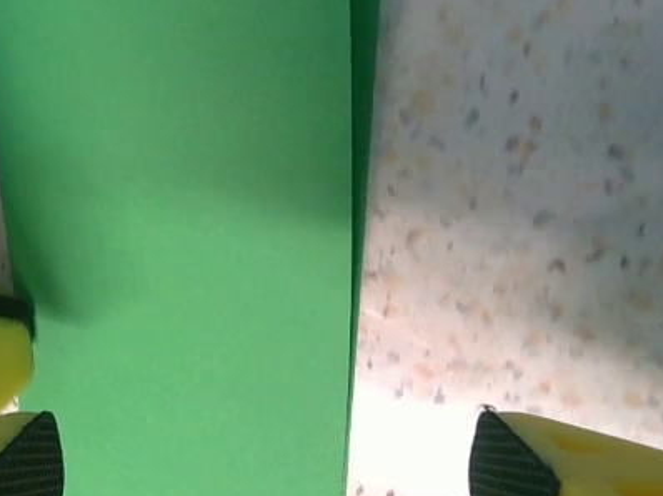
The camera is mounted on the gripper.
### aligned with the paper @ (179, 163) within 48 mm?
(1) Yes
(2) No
(1)

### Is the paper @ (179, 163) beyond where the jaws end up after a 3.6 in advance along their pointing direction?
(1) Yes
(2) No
(2)

